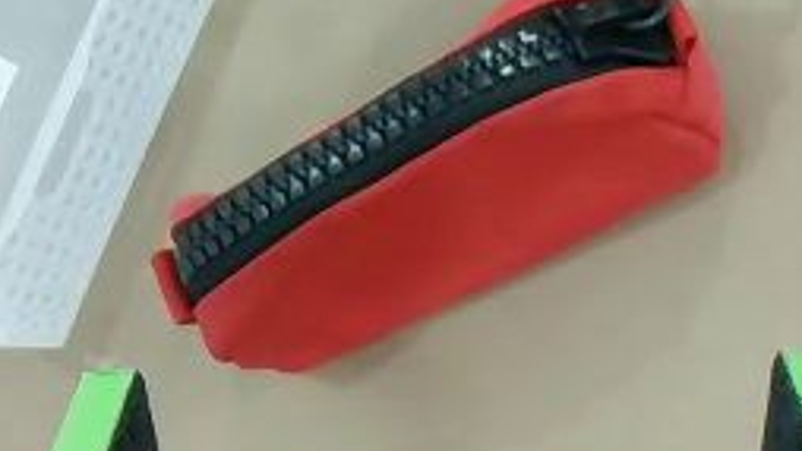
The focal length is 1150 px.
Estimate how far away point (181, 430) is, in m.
0.48
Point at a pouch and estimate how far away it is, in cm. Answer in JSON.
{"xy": [462, 156], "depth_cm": 36.1}
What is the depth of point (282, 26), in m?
0.52
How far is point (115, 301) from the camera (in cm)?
52.0
